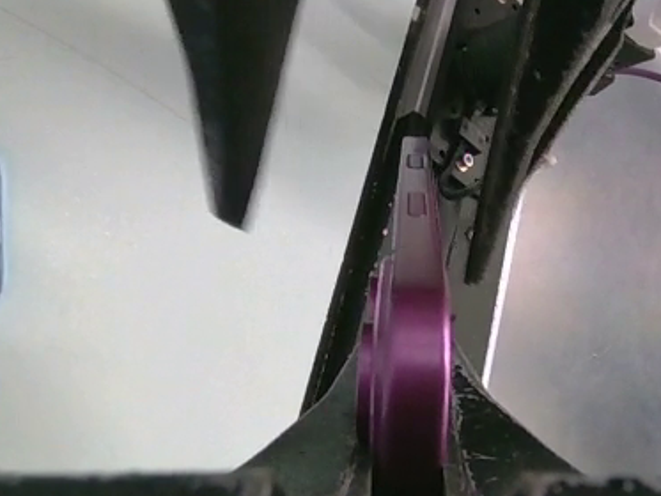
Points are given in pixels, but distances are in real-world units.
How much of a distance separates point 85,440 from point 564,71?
0.274 metres

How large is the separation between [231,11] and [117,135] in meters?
0.222

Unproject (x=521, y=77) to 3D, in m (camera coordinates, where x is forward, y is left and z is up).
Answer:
(0.135, -0.038, 0.034)

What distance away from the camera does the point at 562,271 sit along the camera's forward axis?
0.588 m

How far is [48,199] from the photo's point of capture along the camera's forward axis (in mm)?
334

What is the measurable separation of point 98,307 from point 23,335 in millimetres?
34

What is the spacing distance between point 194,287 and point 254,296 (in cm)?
3.6

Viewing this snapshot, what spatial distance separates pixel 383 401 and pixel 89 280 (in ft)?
0.927

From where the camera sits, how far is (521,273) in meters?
0.549

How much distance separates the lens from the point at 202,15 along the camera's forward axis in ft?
0.490

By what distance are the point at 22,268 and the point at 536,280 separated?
0.388m

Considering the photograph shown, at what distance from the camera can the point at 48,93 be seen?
0.344 meters

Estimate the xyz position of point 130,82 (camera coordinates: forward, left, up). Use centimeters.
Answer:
(37.0, 10.1, 8.5)

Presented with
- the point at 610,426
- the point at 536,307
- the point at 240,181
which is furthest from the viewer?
the point at 610,426

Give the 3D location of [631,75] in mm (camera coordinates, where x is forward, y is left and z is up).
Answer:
(743, -337, 195)

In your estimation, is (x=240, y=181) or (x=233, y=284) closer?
(x=240, y=181)

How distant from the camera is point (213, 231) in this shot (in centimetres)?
38.4

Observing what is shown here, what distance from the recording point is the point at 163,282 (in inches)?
14.21

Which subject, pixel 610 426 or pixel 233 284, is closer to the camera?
pixel 233 284

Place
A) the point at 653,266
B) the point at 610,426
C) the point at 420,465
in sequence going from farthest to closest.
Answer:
the point at 653,266 > the point at 610,426 > the point at 420,465

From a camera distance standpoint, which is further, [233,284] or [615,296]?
[615,296]

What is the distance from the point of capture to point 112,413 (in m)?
0.333

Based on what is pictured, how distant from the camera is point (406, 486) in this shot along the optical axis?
0.082 m
